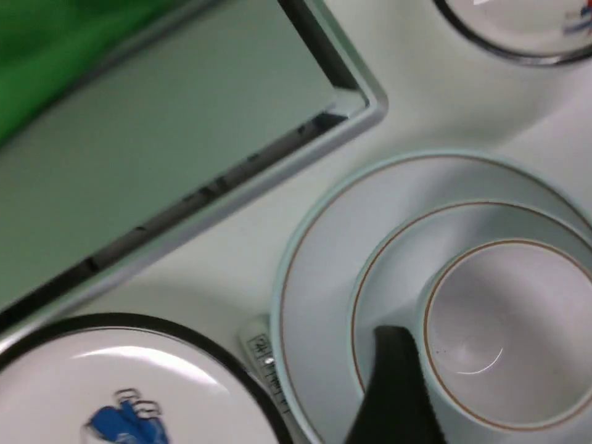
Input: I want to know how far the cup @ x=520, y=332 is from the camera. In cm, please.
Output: 27.3 centimetres
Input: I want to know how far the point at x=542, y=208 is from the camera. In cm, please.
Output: 27.3 centimetres
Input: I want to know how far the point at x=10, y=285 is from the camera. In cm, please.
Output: 28.5 centimetres
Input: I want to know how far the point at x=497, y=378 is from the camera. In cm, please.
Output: 26.7 centimetres
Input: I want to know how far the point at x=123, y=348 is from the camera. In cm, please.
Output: 27.2 centimetres
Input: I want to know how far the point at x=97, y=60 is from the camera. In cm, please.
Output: 29.5 centimetres
